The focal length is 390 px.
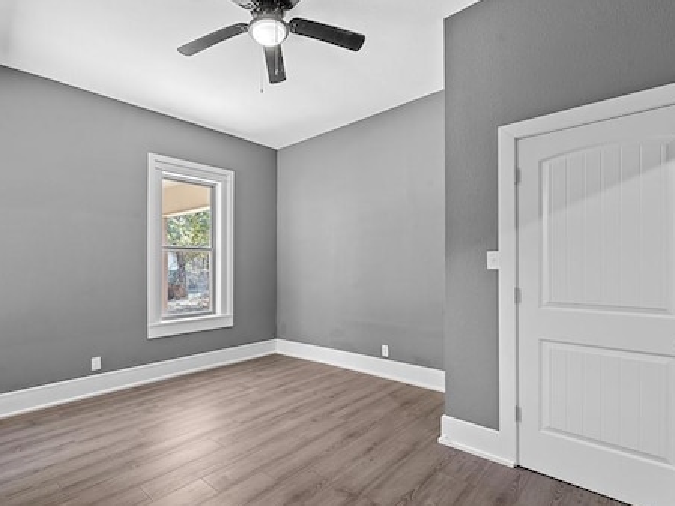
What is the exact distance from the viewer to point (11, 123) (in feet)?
10.2

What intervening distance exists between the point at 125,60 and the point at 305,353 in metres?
3.68

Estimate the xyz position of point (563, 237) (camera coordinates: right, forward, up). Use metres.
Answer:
(1.26, 2.32, 0.08)

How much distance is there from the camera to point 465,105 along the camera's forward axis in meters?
2.73

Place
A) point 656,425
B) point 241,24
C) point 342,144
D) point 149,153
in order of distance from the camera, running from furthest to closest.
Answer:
point 342,144
point 149,153
point 241,24
point 656,425

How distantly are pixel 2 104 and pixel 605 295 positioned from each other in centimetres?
451

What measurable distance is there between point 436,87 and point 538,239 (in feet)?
7.02

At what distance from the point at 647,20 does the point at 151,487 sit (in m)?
3.55

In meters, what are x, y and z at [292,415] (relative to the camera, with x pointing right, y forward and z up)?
(-0.38, 3.12, -1.33)

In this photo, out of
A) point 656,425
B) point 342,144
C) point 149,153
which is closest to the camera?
point 656,425

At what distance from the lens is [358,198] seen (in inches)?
183

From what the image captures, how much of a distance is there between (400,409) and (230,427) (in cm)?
141

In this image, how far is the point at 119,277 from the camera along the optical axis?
377 centimetres

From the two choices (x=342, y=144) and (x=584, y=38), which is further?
(x=342, y=144)

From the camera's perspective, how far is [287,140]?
521cm

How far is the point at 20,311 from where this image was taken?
310cm

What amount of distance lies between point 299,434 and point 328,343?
2077 mm

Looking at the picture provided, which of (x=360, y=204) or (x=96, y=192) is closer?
(x=96, y=192)

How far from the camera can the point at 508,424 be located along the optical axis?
96.5 inches

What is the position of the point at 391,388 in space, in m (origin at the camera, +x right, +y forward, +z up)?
(0.52, 3.89, -1.35)

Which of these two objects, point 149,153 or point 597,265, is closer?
point 597,265

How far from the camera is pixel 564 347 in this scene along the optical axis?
90.9 inches

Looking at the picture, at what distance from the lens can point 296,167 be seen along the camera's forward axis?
527 centimetres
